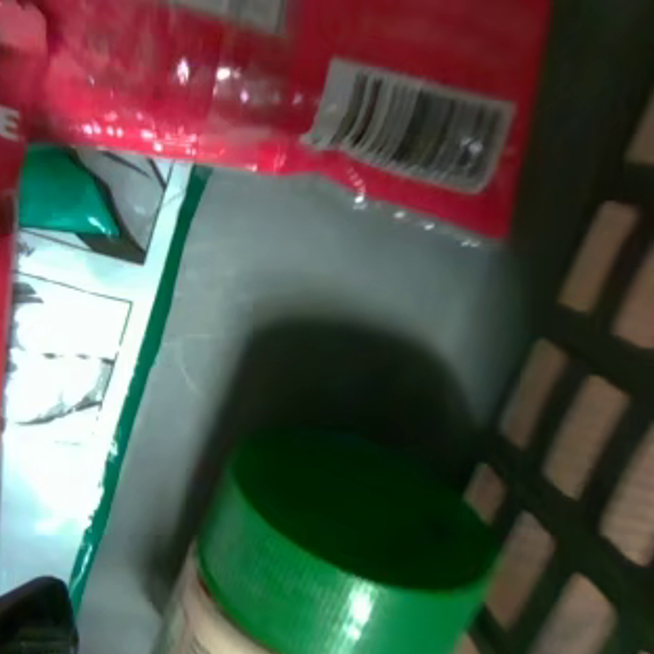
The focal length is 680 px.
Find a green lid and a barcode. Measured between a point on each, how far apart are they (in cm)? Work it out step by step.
Green lid: pixel (347, 550), depth ≈ 15.0 cm
Barcode: pixel (408, 124), depth ≈ 15.1 cm
Difference across the image ≈ 9.6 cm
Depth difference = 15.1 - 15.0 = 0.1 cm
Distance = sqrt(difference across the image^2 + depth difference^2) = sqrt(9.6^2 + 0.1^2) = 9.6 cm
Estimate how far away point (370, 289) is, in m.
0.186
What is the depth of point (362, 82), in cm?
14.4
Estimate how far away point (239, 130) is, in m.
0.143
